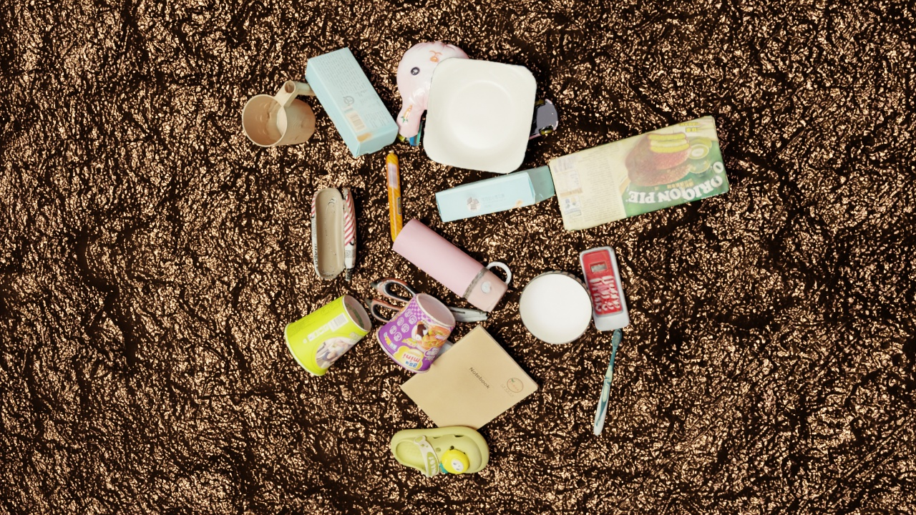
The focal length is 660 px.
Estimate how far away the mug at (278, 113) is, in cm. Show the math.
Edges: (242, 117), (315, 117)
True size across the view ≈ 12.4 cm
Size in the image = 315 - 242 = 73 px
Depth = focal length · true size / size in the image = 660 · 12.4 / 73 = 112.1 cm
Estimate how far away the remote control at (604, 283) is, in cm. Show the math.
Edges: (594, 247), (613, 330)
True size across the view ≈ 13.6 cm
Size in the image = √((613 - 594)² + (330 - 247)²) = 85 px
Depth = focal length · true size / size in the image = 660 · 13.6 / 85 = 105.6 cm
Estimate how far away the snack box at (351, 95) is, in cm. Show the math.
Edges: (320, 55), (379, 150)
True size across the view ≈ 18.2 cm
Size in the image = √((379 - 320)² + (150 - 55)²) = 112 px
Depth = focal length · true size / size in the image = 660 · 18.2 / 112 = 107.2 cm
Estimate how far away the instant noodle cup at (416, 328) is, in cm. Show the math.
Edges: (444, 305), (393, 361)
True size across the view ≈ 12.7 cm
Size in the image = √((444 - 393)² + (361 - 305)²) = 76 px
Depth = focal length · true size / size in the image = 660 · 12.7 / 76 = 110.3 cm
